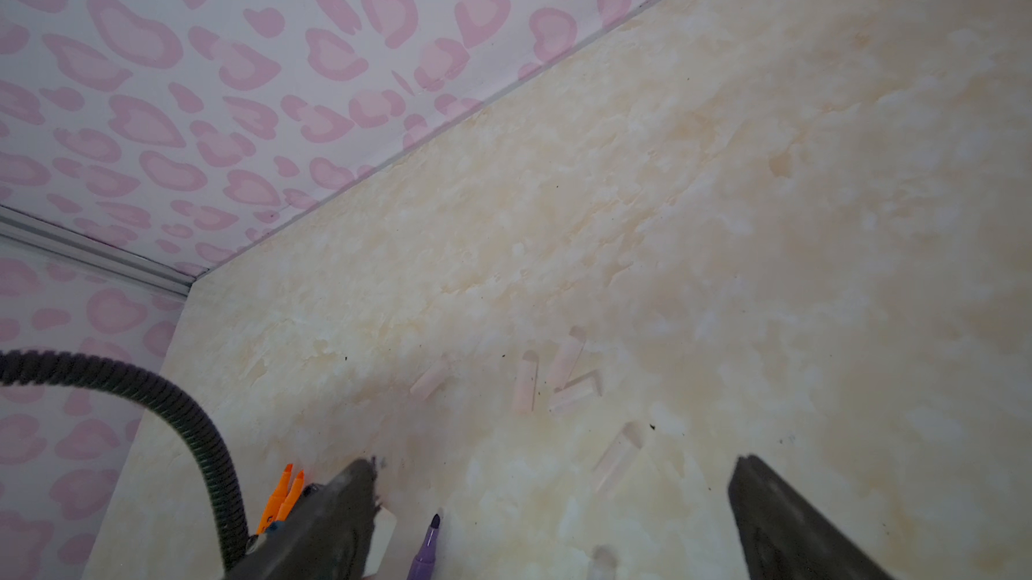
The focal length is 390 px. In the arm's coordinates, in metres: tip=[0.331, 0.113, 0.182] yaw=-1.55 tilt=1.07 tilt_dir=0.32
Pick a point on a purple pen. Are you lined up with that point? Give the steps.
Purple pen: pixel (422, 568)
Going straight down, the gripper lands at: (687, 490)
Gap right in the image: about -0.187 m
Gap up in the image: about -0.043 m
Image right, in the arm's axes = (cos(yaw), sin(yaw)) = (cos(-1.55), sin(-1.55)) = (0.021, -1.000)
Image up, in the arm's axes = (-sin(yaw), cos(yaw)) = (1.000, 0.021)
Move = gap right * image right + gap up * image up = -0.187 * (0.021, -1.000) + (-0.043) * (1.000, 0.021) = (-0.047, 0.186) m
New position = tip + move = (0.331, 0.113) + (-0.047, 0.186) = (0.284, 0.299) m
Length of the move = sqrt((-0.047)^2 + 0.186^2) = 0.192 m
Lined up (within 0.02 m)? 0.192 >= 0.02, so no
